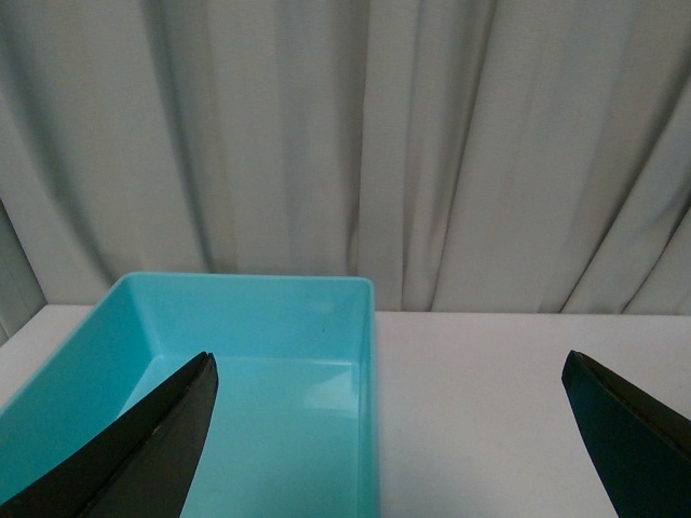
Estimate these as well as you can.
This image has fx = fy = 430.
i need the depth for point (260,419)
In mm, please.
395 millimetres
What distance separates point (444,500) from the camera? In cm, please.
33.6 centimetres
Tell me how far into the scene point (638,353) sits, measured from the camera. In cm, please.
48.6 centimetres
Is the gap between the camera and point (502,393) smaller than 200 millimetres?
no
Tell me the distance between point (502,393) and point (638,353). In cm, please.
18.7 centimetres
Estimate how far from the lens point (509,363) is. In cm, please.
46.8 centimetres
